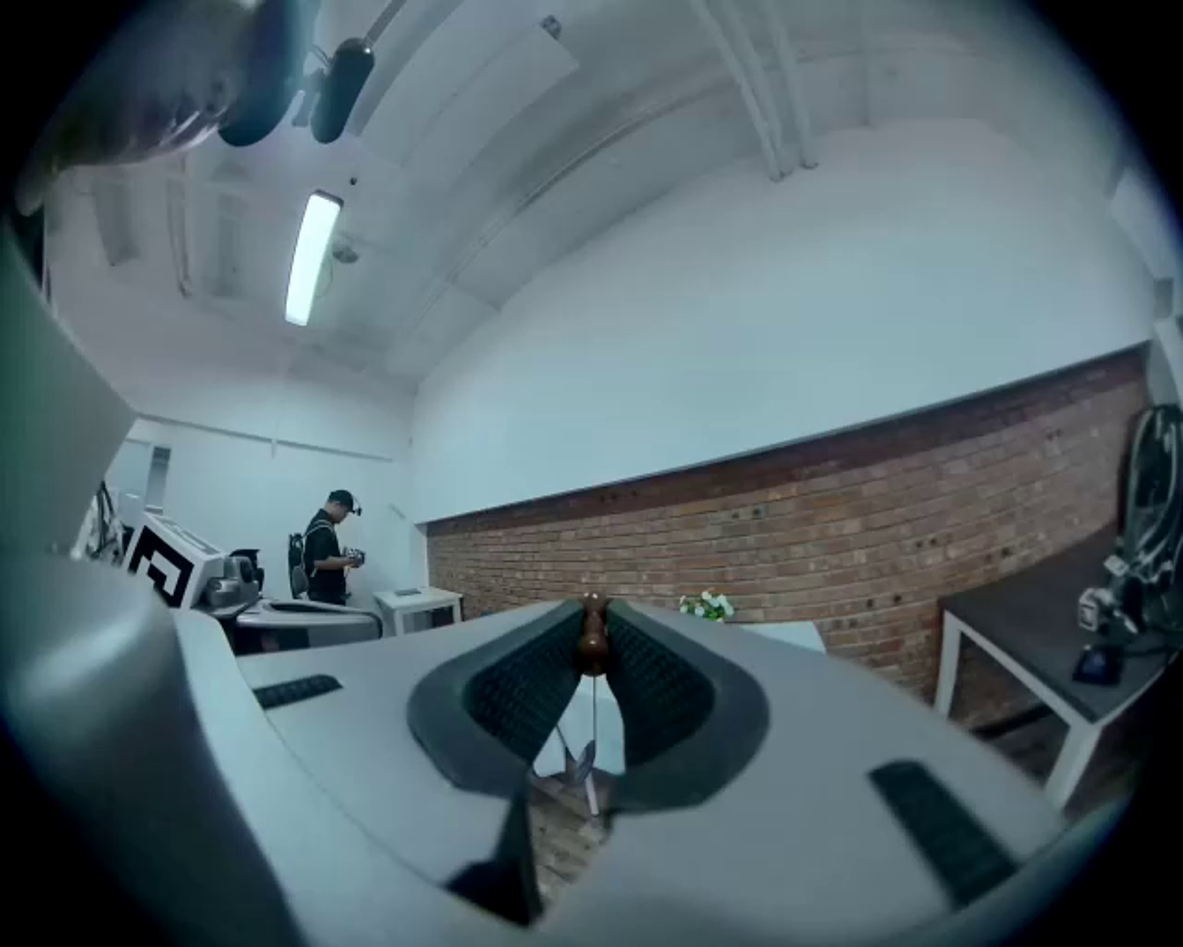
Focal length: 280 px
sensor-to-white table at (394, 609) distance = 66 inches
